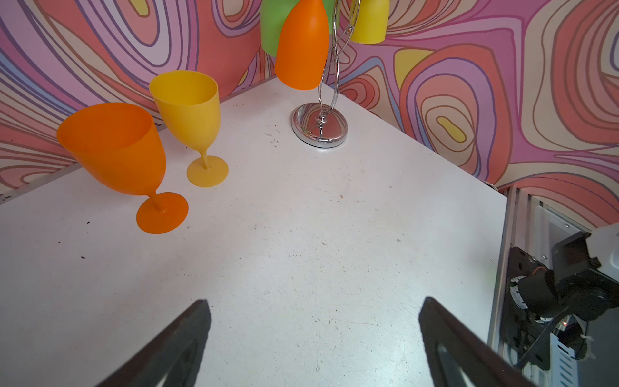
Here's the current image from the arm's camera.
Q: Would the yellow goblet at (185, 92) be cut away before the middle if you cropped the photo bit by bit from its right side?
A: no
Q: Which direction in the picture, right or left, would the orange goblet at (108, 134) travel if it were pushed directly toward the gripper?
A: right
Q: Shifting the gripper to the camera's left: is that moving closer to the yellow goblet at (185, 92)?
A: yes
